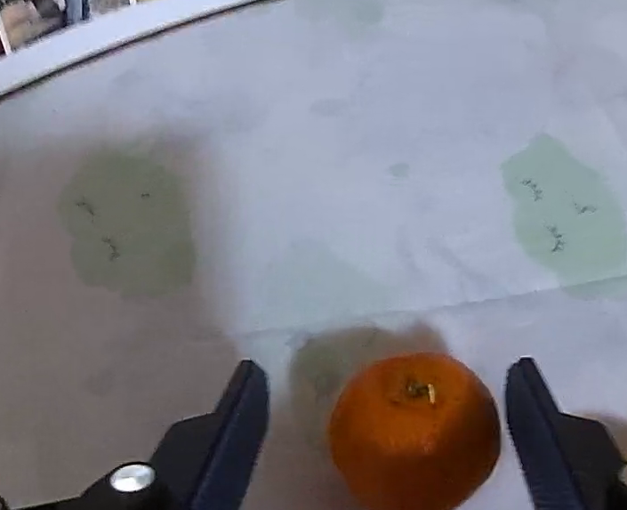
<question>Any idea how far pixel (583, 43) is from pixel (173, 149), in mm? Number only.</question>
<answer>204</answer>
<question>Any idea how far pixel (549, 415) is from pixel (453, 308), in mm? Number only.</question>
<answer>70</answer>
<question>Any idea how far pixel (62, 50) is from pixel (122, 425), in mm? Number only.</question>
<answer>182</answer>
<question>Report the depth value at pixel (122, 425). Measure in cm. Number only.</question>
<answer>14</answer>
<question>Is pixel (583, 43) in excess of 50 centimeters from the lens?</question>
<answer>No.</answer>
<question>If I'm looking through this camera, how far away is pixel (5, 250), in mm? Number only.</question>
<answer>178</answer>
